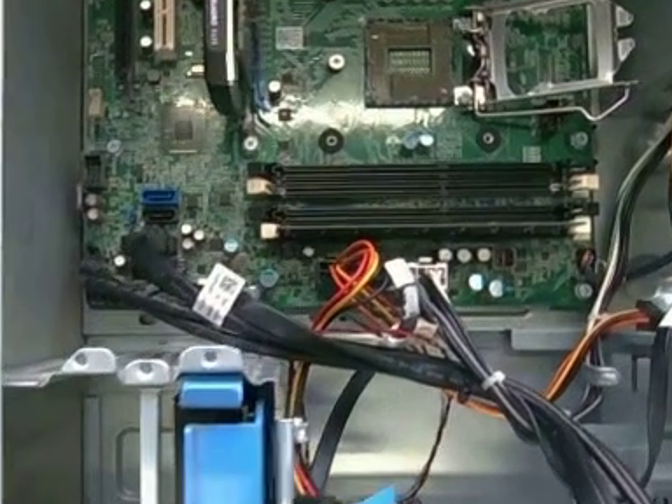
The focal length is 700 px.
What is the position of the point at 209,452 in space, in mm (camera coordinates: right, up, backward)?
(-35, -55, -187)

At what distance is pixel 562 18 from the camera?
35.3 cm

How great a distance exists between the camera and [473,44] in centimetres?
34.6

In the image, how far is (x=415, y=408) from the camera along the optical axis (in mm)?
350

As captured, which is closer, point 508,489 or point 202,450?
point 202,450

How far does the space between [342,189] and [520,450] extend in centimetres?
15.8

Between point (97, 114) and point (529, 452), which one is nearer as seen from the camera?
point (97, 114)

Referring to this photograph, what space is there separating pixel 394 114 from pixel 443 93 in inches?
1.00

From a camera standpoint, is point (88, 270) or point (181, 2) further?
point (181, 2)

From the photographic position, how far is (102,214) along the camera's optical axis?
0.326m

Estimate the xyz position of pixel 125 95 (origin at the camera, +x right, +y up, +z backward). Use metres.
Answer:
(-0.103, 0.077, -0.335)

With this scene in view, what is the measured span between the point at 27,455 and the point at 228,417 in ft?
0.371

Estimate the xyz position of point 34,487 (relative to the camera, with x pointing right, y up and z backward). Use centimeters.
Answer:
(-11.8, -9.2, -25.7)

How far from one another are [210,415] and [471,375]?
127 millimetres

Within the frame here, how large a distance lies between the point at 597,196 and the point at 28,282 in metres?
0.266

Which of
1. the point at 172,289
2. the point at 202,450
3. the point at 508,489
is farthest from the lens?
the point at 508,489

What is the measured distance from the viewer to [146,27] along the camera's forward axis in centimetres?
33.3

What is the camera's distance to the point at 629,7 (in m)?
0.328

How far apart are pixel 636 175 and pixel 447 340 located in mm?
131

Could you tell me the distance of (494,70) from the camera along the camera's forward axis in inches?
13.46

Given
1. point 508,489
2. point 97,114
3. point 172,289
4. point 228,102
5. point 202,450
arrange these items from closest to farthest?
point 202,450 < point 172,289 < point 228,102 < point 97,114 < point 508,489

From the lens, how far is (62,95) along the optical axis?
299 mm

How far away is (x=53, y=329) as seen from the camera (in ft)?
0.907
